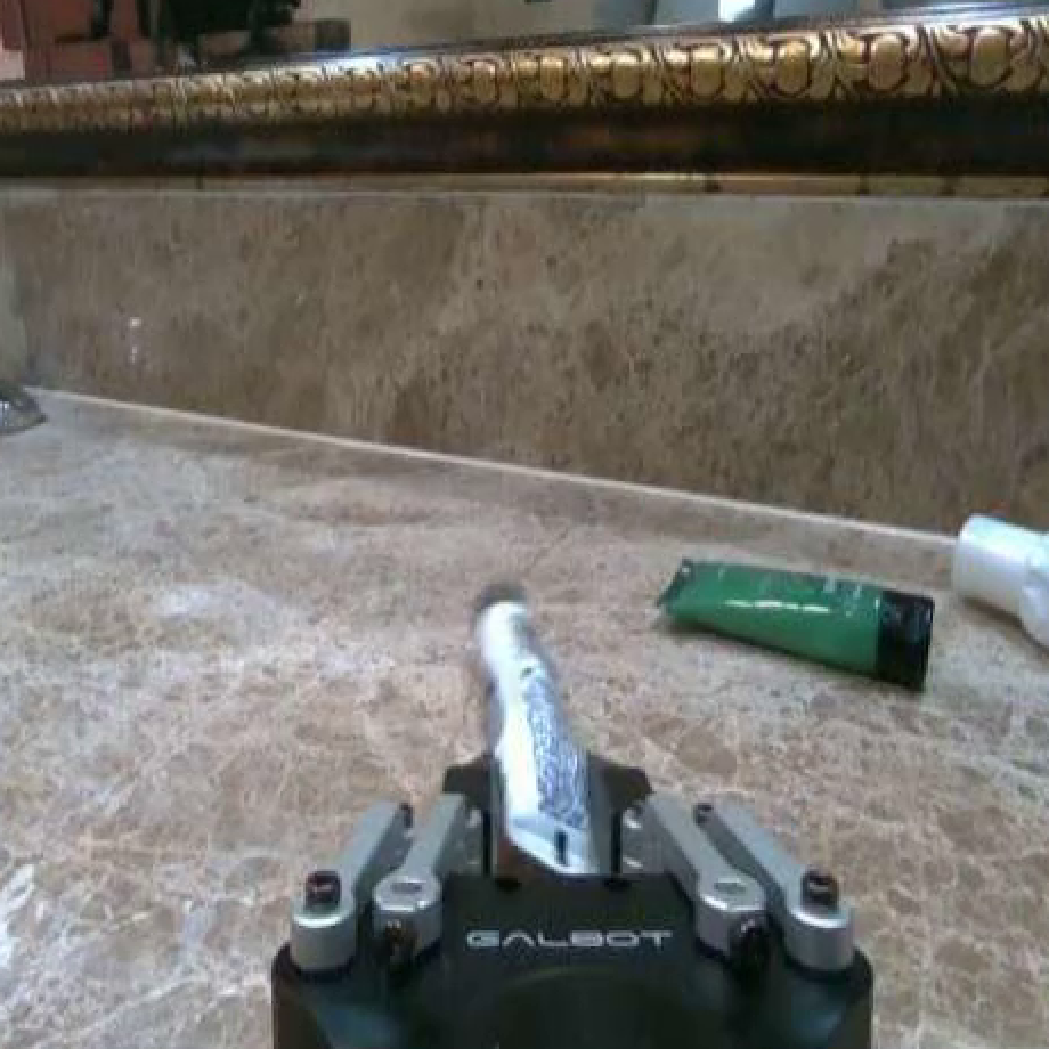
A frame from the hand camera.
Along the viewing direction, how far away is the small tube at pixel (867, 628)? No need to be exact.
I'd estimate 271 millimeters.
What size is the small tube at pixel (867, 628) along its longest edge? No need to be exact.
96 millimeters end to end.
